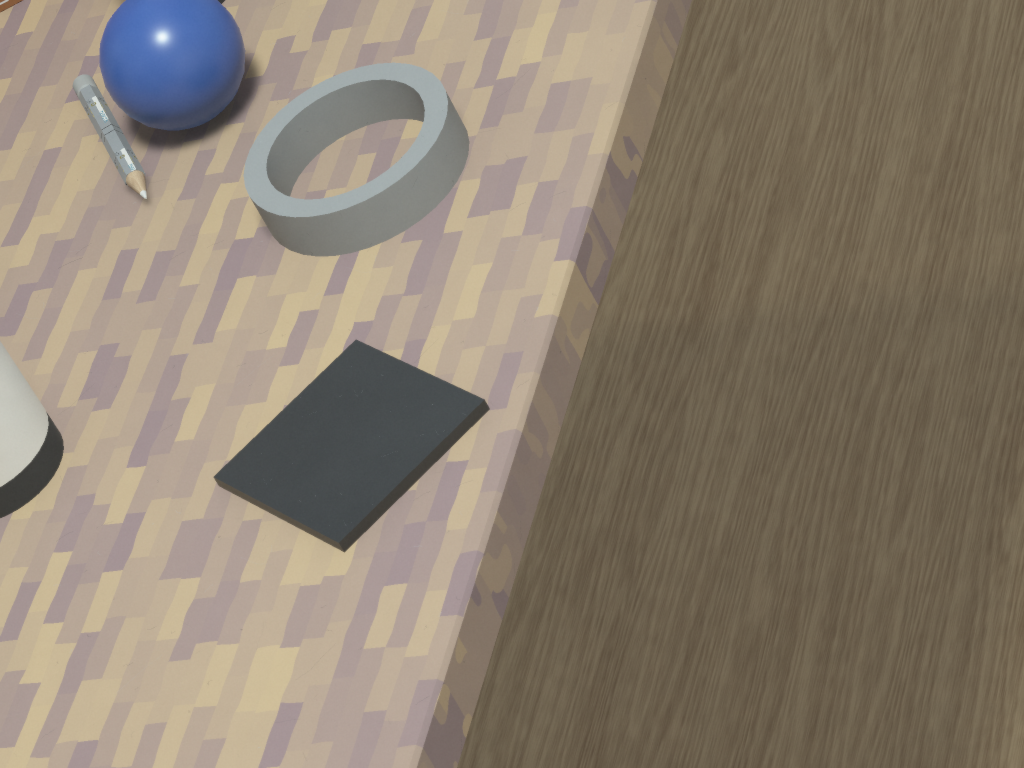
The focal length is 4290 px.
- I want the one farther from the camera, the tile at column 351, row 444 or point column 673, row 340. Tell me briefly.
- Point column 673, row 340, I'd say.
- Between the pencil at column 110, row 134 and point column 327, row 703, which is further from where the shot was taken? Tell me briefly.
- The pencil at column 110, row 134, by depth.
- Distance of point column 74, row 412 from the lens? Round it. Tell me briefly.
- Maybe 6 ft.
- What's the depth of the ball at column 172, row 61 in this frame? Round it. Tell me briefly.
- I'd say 6 ft.
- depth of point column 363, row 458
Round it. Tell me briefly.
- I'd estimate 6 ft.
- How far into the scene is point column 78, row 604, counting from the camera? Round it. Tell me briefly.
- 6 ft from the camera.
